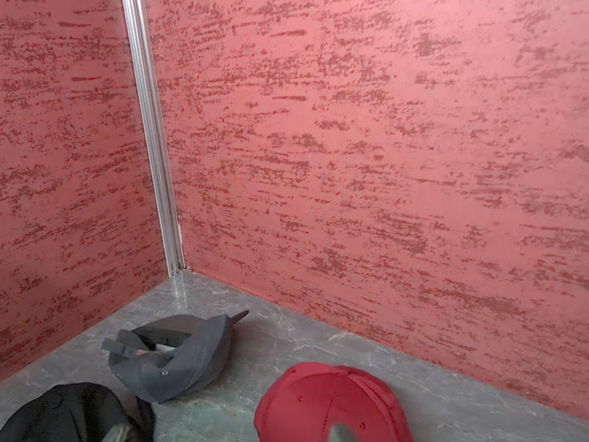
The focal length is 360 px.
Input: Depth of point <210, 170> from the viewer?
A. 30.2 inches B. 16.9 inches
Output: A.
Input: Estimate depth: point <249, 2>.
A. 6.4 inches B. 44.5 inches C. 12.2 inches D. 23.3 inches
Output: D.
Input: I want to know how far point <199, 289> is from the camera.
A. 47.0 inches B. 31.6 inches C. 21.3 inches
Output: B.
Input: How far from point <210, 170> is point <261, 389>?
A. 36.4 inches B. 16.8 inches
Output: B.
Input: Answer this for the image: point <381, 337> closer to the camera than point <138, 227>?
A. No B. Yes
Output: B.
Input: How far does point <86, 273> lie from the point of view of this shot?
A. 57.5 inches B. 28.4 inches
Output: B.
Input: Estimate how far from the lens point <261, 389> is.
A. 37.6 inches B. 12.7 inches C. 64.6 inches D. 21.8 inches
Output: D.
